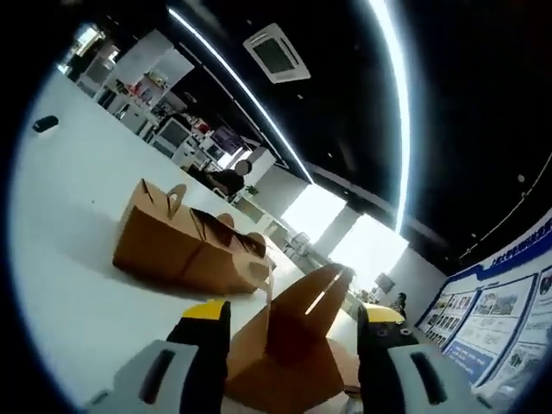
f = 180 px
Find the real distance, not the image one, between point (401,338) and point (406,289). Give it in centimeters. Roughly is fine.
471
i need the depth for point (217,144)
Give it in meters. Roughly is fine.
2.84
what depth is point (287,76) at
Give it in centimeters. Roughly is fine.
190
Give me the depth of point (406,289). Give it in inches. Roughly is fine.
138
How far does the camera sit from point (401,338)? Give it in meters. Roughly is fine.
0.06
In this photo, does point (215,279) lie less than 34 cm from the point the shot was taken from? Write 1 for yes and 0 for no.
1
